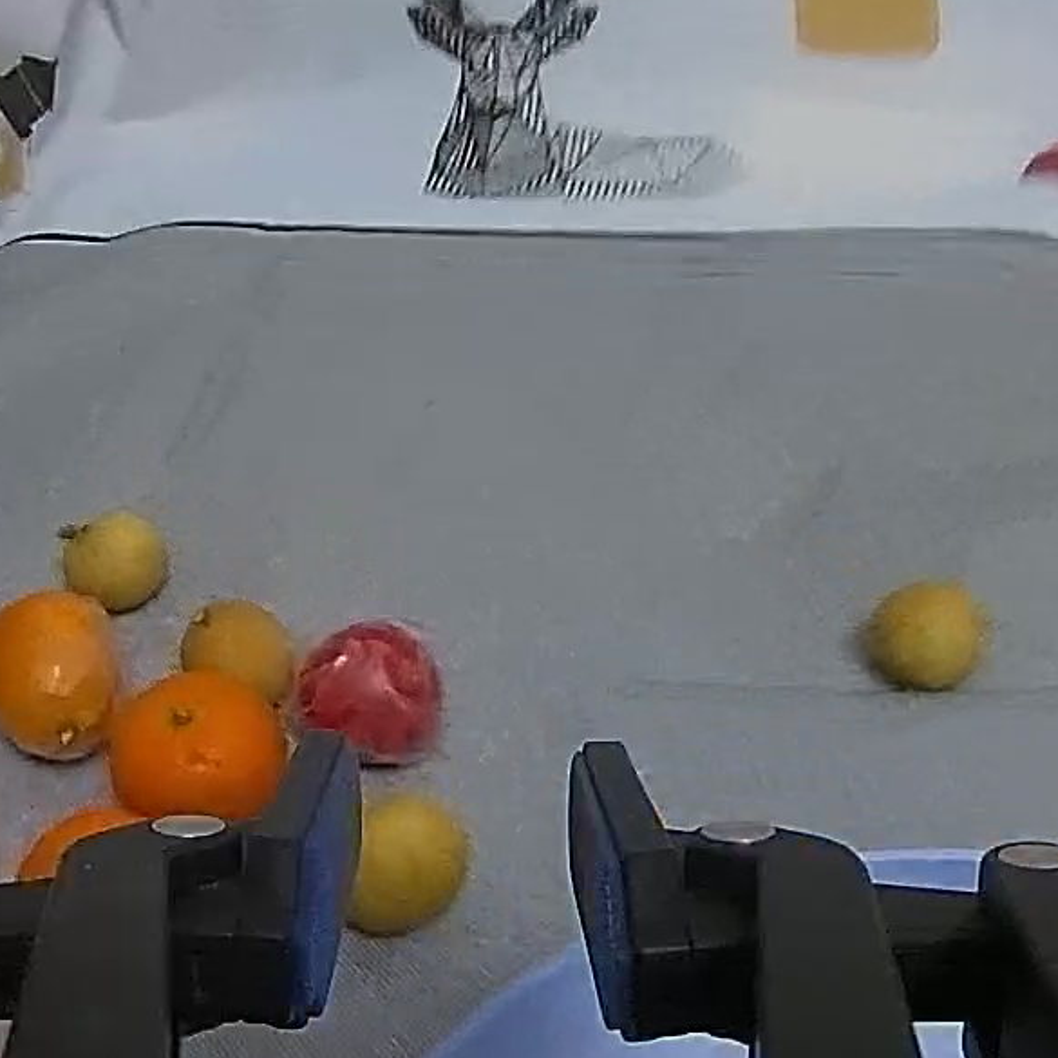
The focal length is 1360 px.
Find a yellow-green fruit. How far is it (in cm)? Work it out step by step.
Position in the image: (413, 852)
Endpoints: (400, 935), (421, 795)
Apparent span = sqrt((421 - 400)**2 + (935 - 795)**2) = 142 px
Physical span ~ 2.8 cm
Distance from the camera = focal length * physical span / apparent span = 1360 * 2.8 / 142 = 26.8 cm
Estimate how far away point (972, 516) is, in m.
0.344
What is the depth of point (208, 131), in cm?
57.4
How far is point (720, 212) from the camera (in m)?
0.490
